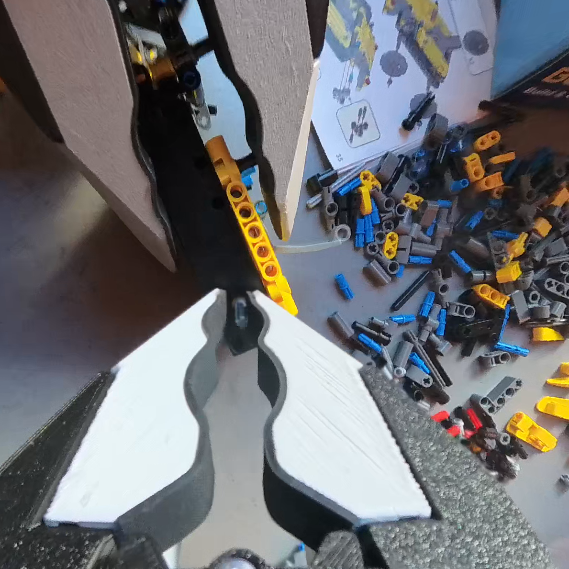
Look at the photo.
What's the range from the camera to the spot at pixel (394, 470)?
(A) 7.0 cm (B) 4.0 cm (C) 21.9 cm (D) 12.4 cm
A
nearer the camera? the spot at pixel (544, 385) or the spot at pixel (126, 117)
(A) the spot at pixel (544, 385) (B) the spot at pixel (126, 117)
B
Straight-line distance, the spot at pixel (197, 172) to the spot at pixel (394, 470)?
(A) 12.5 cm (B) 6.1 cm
A
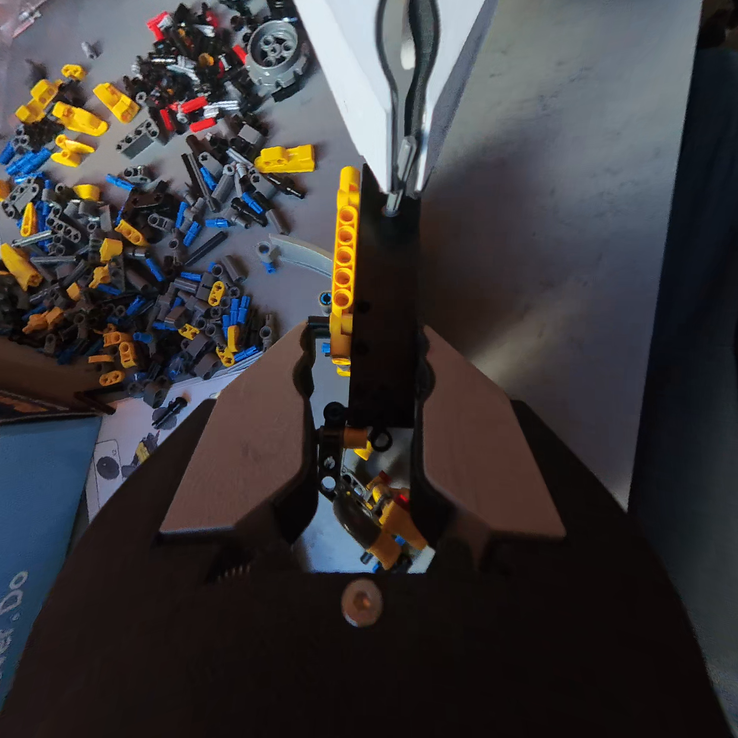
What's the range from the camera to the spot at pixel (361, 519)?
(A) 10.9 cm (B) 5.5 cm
A
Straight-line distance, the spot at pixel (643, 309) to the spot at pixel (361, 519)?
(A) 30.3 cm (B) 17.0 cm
B
